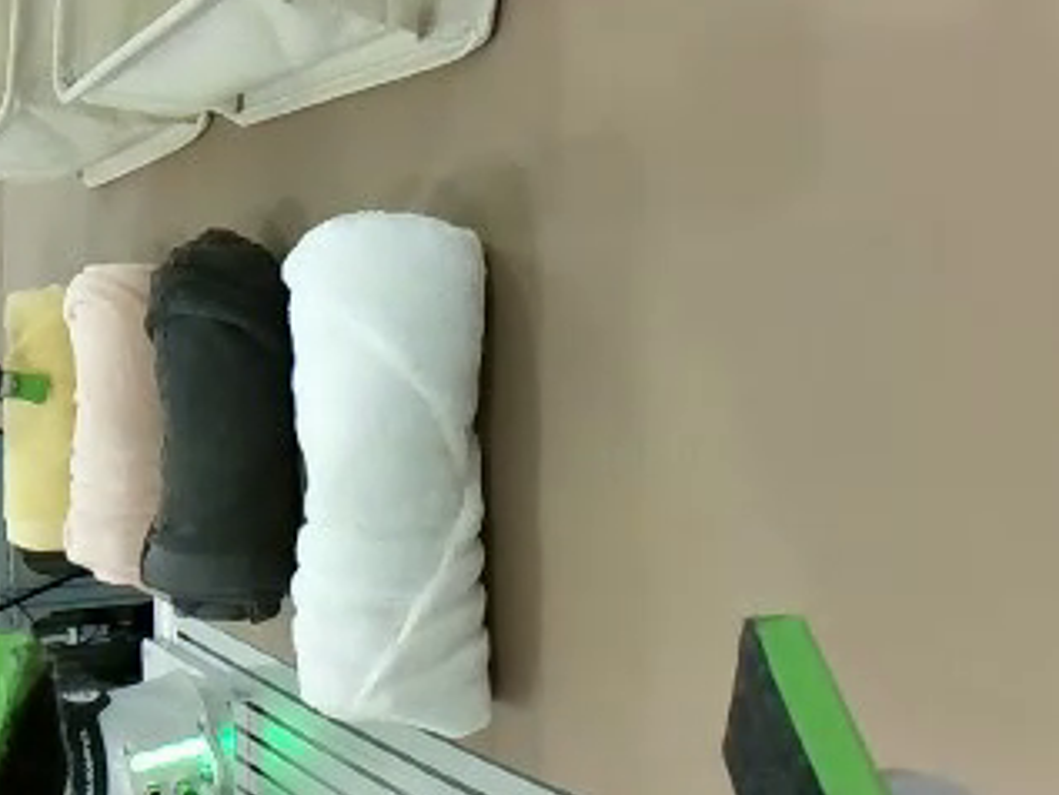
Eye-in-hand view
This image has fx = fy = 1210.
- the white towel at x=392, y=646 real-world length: 8.1 inches.
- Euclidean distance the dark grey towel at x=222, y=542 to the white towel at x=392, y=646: 7.3 inches.
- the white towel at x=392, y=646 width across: 2.7 inches.
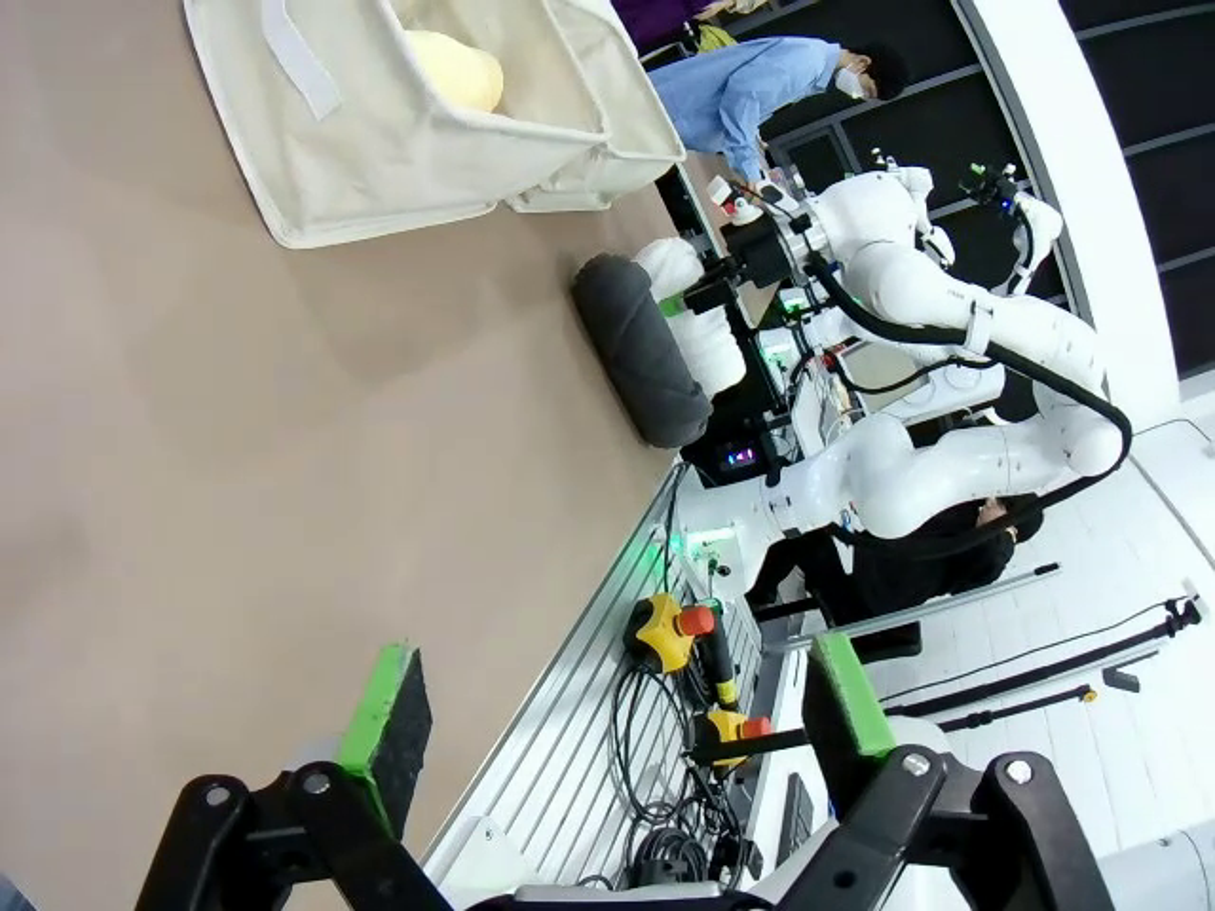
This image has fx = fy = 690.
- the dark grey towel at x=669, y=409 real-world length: 8.3 inches.
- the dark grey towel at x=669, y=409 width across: 2.9 inches.
